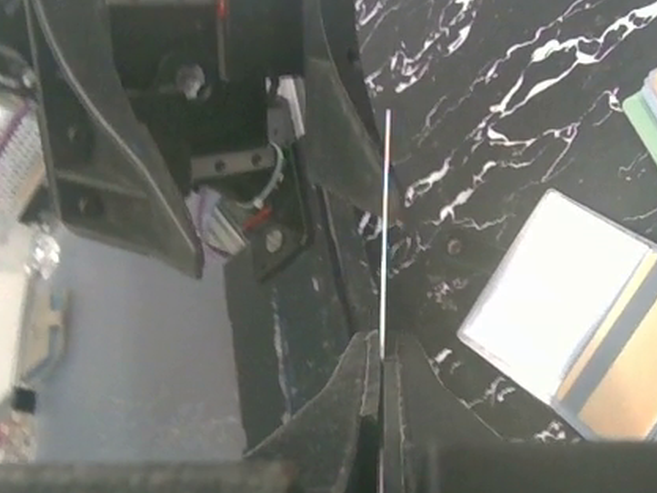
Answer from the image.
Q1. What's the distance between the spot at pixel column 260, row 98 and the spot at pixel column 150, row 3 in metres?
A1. around 0.067 meters

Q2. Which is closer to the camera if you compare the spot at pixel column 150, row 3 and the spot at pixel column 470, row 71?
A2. the spot at pixel column 150, row 3

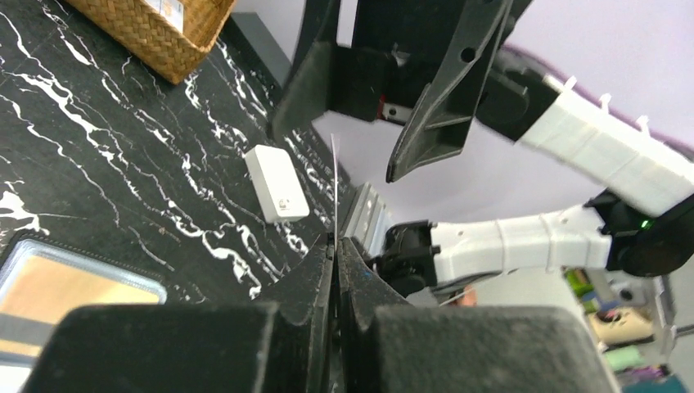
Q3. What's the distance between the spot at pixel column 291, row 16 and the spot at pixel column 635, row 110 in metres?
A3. around 0.612 meters

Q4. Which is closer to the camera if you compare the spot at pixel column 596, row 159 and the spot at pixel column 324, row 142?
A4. the spot at pixel column 596, row 159

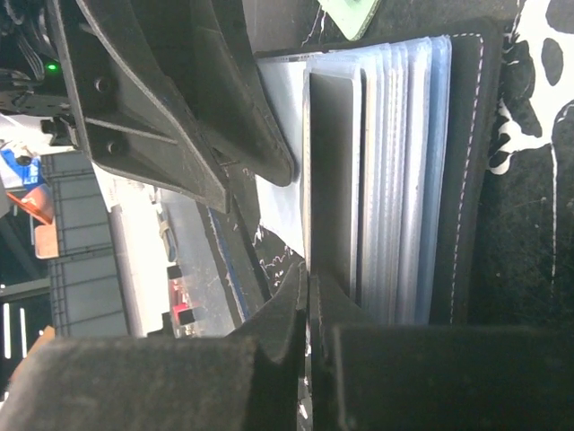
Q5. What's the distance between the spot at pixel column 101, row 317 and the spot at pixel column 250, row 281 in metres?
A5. around 2.167 meters

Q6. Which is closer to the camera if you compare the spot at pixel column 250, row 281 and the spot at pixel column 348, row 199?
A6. the spot at pixel column 348, row 199

